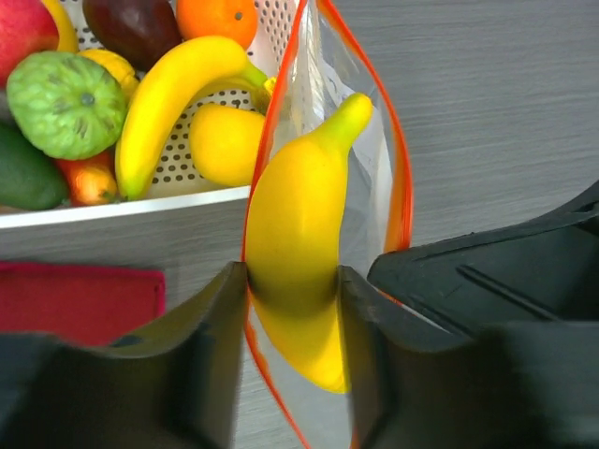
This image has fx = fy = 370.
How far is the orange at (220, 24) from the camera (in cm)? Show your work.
Physical span ≈ 7.3 cm
Edge pixels: (178, 24), (257, 24)
Span in the image = 257 - 178 = 79 px
Distance from the camera = focal length · physical span / span in the image = 370 · 7.3 / 79 = 34.2 cm
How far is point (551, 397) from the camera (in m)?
0.03
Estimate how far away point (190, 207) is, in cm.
37.5
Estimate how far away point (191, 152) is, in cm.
32.2
